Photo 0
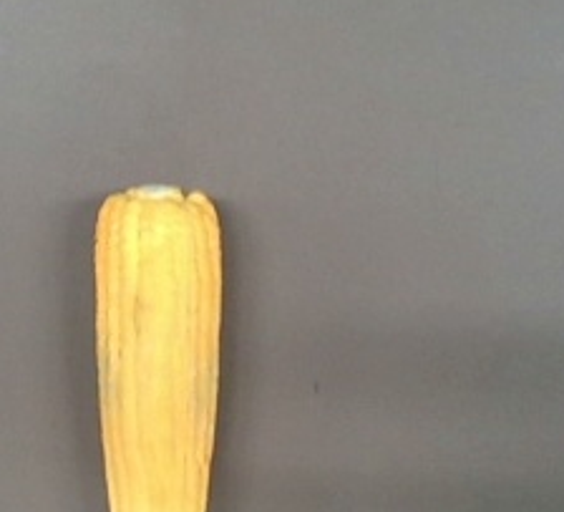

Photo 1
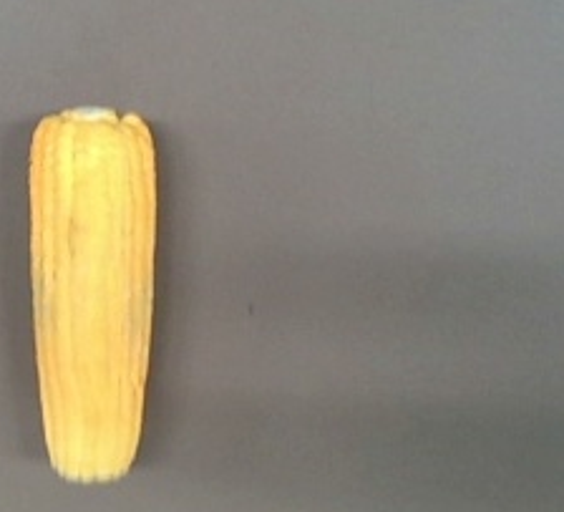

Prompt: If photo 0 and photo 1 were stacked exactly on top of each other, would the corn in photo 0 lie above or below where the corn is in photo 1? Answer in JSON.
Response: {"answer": "below"}

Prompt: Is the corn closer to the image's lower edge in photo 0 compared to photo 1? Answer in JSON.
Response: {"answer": "yes"}

